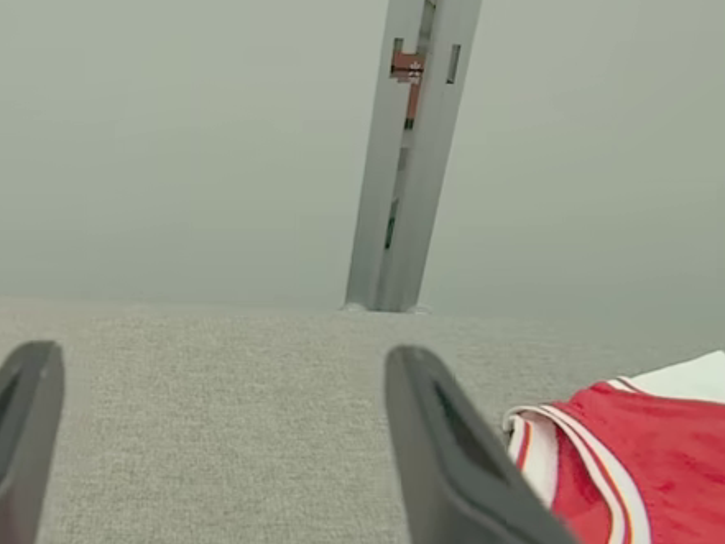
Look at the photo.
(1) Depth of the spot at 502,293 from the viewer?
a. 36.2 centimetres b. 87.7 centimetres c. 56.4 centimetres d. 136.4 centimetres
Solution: b
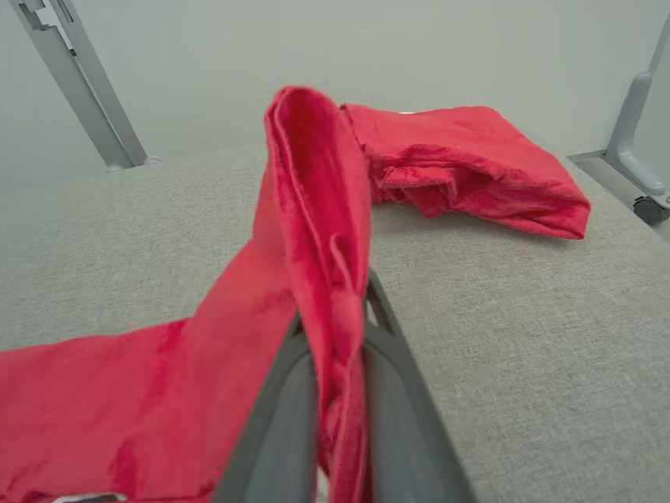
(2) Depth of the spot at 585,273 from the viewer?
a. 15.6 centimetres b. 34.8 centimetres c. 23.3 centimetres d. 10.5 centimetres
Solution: c
